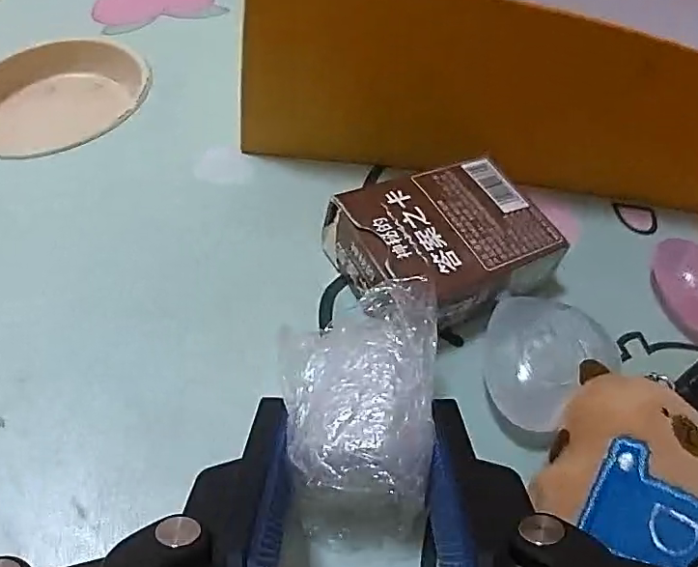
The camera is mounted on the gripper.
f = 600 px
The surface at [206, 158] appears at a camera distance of 0.185 m.
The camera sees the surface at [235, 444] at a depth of 0.129 m.
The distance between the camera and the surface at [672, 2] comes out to 0.252 m.
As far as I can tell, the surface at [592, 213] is 0.194 m from the camera.
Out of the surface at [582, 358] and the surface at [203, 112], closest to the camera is the surface at [582, 358].
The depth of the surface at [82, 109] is 0.200 m.
